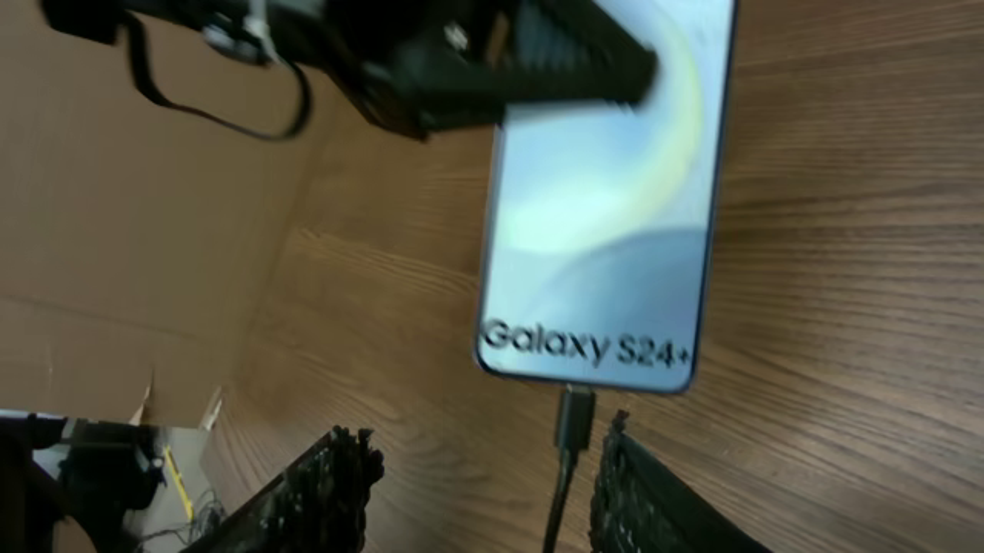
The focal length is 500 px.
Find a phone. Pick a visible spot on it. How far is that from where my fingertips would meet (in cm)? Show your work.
Where the fingertips would meet: at (486, 457), depth ≈ 9.5 cm
Phone: at (595, 260), depth ≈ 16.9 cm
Ahead = object depth - fingertip depth = 16.9 - 9.5 = 7.4 cm
Right of the fingertips ≈ 3.7 cm
Down from the fingertips ≈ -4.0 cm
Distance = sqrt(ahead^2 + right^2 + down^2) = sqrt(7.4^2 + 3.7^2 + (-4.0)^2) = 9.2 cm
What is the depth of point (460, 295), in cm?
52.4
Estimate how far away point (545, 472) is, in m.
0.392
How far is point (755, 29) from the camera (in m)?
0.390
